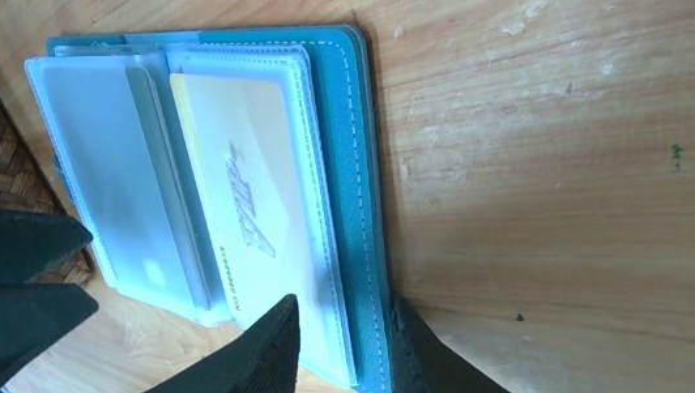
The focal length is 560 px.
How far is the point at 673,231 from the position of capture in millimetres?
94

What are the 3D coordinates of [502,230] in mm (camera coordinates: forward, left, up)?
(118, -33, -7)

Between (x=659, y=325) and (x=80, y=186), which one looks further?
(x=80, y=186)

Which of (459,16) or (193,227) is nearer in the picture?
(459,16)

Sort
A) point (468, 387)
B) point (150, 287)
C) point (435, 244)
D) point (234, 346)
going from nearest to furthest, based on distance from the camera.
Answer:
point (468, 387) → point (234, 346) → point (435, 244) → point (150, 287)

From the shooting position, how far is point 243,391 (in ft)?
0.270

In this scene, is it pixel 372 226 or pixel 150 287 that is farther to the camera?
pixel 150 287

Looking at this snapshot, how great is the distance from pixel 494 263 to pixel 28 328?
141mm

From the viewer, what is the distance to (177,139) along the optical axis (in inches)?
6.92

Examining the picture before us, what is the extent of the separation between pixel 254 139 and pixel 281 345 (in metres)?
0.058

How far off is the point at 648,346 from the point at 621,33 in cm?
5.9

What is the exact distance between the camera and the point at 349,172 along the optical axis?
5.21 inches

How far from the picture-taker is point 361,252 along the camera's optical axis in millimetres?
139

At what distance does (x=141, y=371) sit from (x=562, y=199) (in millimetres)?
289

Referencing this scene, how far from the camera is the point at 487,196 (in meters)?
0.117

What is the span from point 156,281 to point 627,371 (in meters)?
0.166

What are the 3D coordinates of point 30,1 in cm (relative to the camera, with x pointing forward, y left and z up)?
(22.8, 12.4, 7.6)

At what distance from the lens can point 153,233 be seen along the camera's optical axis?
19.9 cm

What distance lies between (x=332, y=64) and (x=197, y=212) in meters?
0.083

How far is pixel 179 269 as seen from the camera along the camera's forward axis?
19.7 cm

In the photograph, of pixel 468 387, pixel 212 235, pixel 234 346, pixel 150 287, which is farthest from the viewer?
pixel 150 287

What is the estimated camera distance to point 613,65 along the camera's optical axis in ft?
0.300

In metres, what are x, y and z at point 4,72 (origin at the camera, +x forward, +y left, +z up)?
(0.277, 0.164, 0.059)
